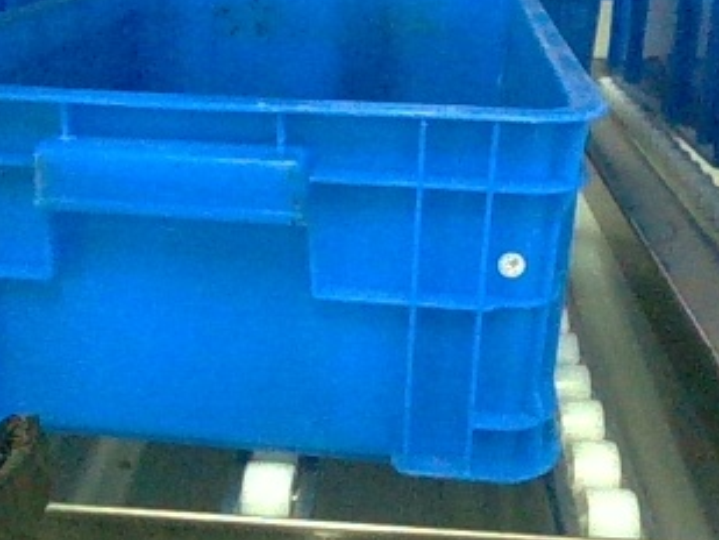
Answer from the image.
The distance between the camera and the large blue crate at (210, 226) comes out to 14.4 inches.
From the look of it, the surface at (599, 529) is 15.5 inches from the camera.
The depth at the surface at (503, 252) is 14.1 inches.
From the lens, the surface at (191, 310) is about 15.2 inches away.
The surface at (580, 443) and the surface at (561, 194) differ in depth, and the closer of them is the surface at (561, 194).
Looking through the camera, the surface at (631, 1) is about 40.8 inches away.
